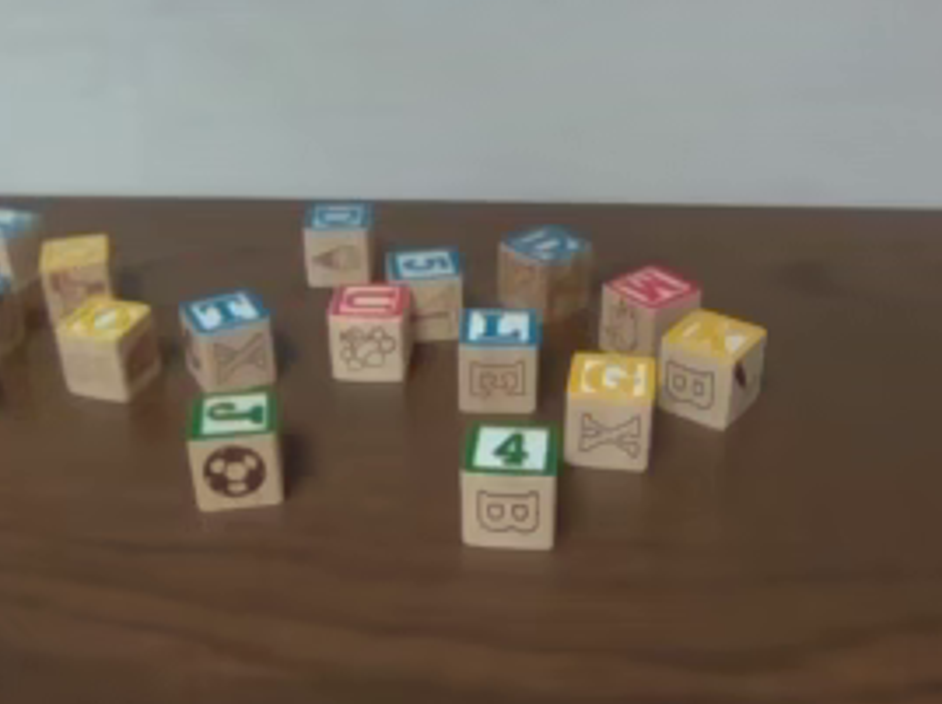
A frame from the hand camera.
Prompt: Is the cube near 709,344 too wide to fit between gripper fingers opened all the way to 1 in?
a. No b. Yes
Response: b.

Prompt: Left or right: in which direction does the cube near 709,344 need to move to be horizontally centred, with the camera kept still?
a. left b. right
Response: a.

